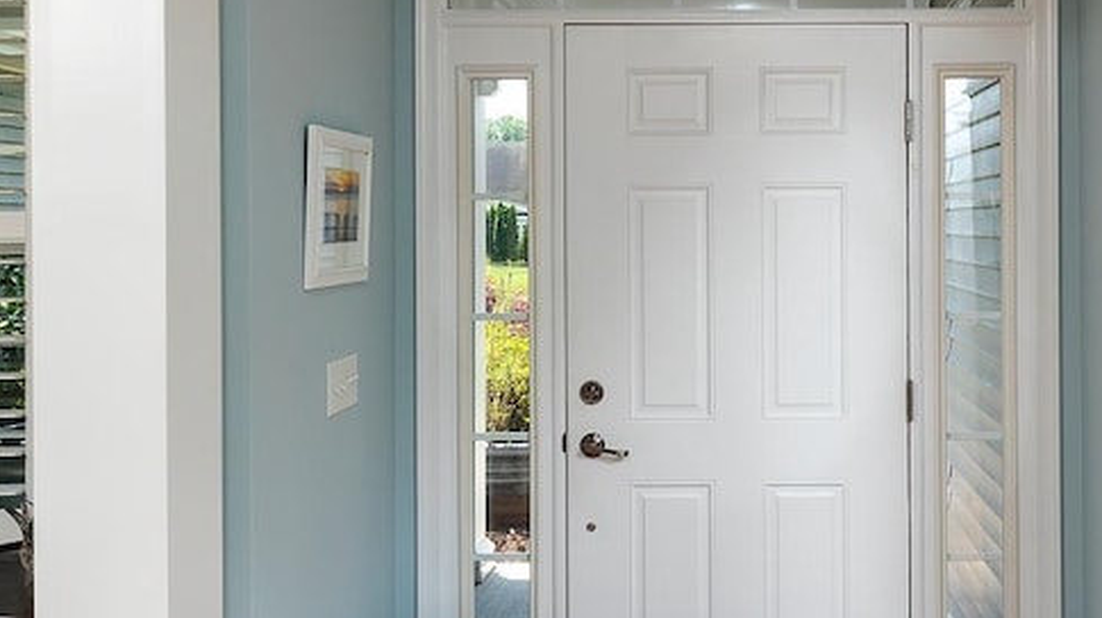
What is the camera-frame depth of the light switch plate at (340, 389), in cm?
349.6
